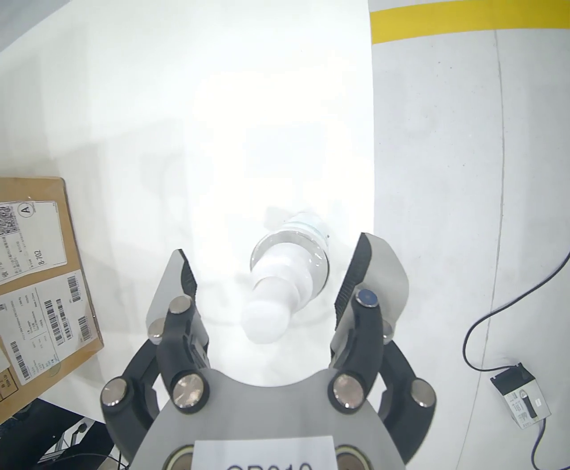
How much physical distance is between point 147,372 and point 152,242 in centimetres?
18.7

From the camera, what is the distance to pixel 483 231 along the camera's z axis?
25.73 inches

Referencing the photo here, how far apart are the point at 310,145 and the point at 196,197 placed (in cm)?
11.8

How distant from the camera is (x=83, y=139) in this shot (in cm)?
21.8

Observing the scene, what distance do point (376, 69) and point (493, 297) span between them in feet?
2.74

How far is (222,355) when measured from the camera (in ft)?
0.83

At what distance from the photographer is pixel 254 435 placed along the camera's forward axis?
5.3cm

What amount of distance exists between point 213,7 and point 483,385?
1261mm

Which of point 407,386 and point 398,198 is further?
point 398,198

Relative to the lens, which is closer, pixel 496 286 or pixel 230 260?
pixel 230 260

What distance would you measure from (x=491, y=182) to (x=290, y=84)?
2.564 feet

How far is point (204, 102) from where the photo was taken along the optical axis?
0.603 feet

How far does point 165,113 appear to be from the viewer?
193 millimetres

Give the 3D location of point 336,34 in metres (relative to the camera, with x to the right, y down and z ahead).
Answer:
(0.041, -0.155, 0.153)

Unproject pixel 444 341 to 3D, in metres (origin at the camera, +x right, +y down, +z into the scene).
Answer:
(0.583, 0.375, 0.753)

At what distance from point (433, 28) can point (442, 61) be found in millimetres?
104

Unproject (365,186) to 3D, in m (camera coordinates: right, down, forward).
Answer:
(0.068, -0.040, 0.175)

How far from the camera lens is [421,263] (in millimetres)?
716

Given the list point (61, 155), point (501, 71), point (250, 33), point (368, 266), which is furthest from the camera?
point (501, 71)

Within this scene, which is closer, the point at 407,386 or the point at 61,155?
the point at 407,386

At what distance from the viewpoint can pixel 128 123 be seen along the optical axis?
203mm

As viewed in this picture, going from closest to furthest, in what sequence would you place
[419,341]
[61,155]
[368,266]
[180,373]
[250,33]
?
[180,373] → [368,266] → [250,33] → [61,155] → [419,341]

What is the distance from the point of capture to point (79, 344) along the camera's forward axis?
10.18 inches
